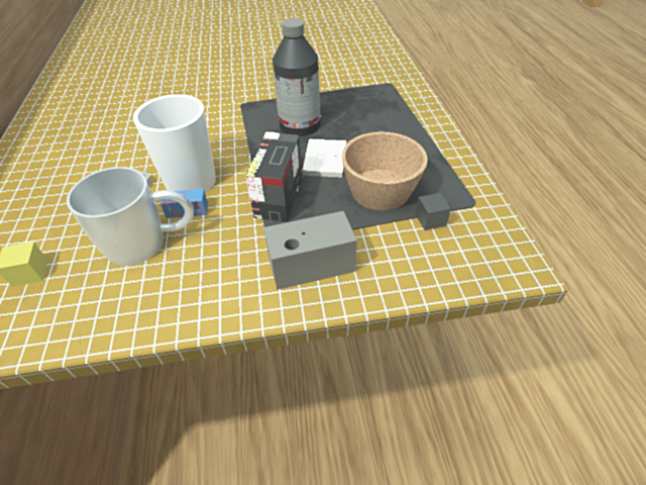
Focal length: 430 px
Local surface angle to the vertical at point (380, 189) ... 11°
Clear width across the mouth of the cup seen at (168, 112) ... 3.0 inches
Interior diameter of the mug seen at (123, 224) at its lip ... 3.1 inches
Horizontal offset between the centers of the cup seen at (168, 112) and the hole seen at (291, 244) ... 9.1 inches
